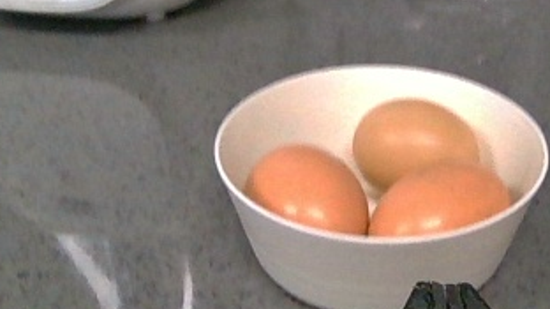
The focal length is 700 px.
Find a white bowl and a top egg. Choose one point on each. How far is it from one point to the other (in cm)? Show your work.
White bowl: pixel (351, 276), depth ≈ 21.8 cm
Top egg: pixel (409, 135), depth ≈ 27.2 cm
Difference across the image ≈ 4.9 cm
Depth difference = 27.2 - 21.8 = 5.4 cm
Straight-line distance = sqrt(difference across the image^2 + depth difference^2) = sqrt(4.9^2 + 5.4^2) = 7.3 cm
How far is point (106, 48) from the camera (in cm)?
43.5
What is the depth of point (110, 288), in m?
0.251
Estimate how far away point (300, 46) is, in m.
0.444
